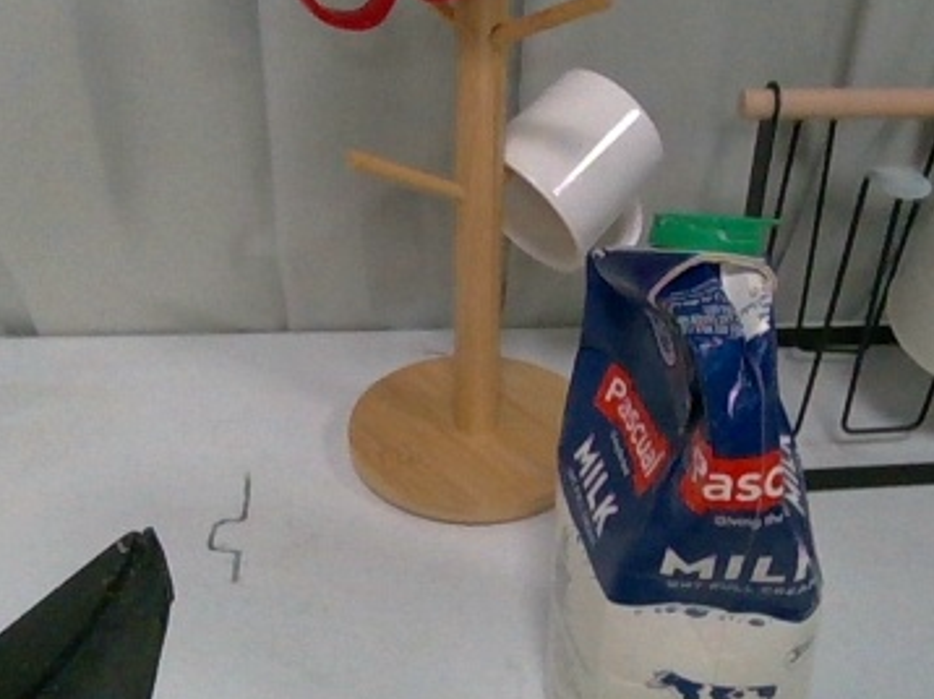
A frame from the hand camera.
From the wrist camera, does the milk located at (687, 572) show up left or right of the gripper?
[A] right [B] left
A
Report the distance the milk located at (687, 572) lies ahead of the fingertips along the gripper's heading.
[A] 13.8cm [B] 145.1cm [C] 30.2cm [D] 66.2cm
A
